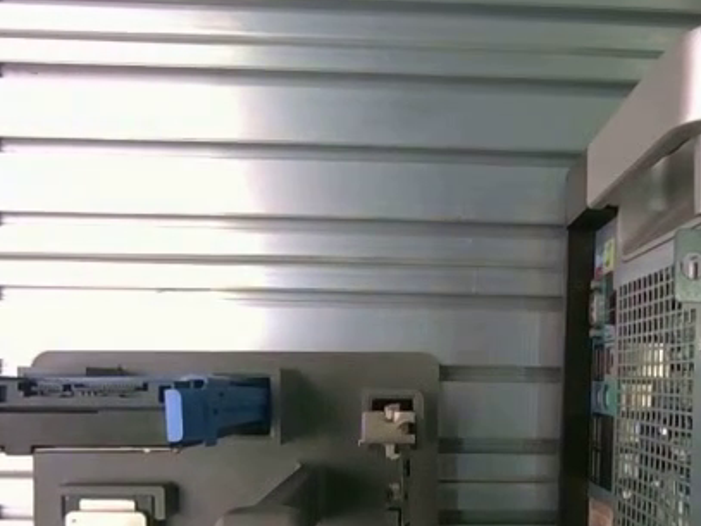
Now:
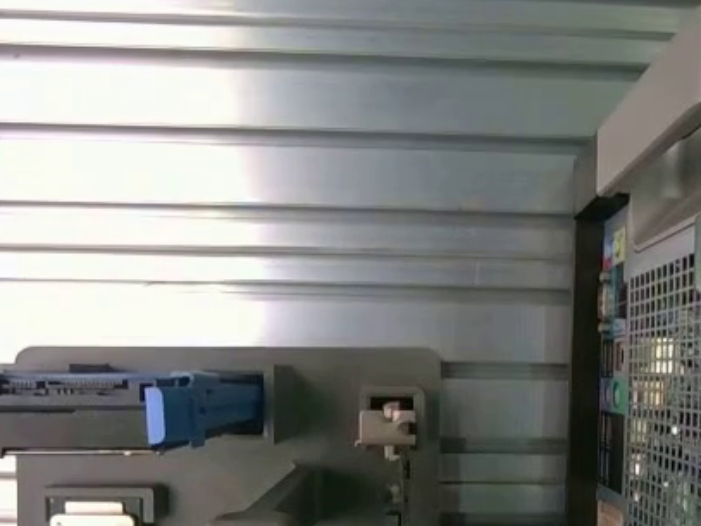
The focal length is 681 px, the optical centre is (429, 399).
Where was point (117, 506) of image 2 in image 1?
[130, 503]
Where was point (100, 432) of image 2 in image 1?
[122, 431]
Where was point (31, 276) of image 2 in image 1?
[47, 284]
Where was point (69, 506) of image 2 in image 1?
[84, 503]
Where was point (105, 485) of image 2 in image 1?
[118, 483]
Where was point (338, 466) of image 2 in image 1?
[341, 465]
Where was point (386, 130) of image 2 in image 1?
[387, 144]
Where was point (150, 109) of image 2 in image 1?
[161, 124]
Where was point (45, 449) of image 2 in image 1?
[71, 447]
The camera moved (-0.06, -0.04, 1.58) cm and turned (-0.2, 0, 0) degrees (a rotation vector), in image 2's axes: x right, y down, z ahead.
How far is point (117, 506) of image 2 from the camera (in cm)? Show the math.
Same point in image 1: (130, 503)
Lens distortion: small
Corrected for the turn = (130, 503) rotated by (0.2, 0, 0) degrees = (130, 501)
Parallax in x = 130 - 117 = 13 px
Pixels from centre = 130 - 429 = -299 px
Depth = (focal length * move right - pixels from centre * move ahead) / parallax = (681 * (-0.06) - (-299) * 1.58) / 13 = (-40.86 - (-472.42)) / 13 = 431.56 / 13 = 33.2 cm
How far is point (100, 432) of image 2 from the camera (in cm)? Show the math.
Same point in image 1: (122, 431)
Lens distortion: small
Corrected for the turn = (122, 431) rotated by (0.2, 0, 0) degrees = (122, 429)
Parallax in x = 122 - 100 = 22 px
Pixels from centre = 122 - 429 = -307 px
Depth = (focal length * move right - pixels from centre * move ahead) / parallax = (681 * (-0.06) - (-307) * 1.58) / 22 = (-40.86 - (-485.06)) / 22 = 444.2 / 22 = 20.2 cm
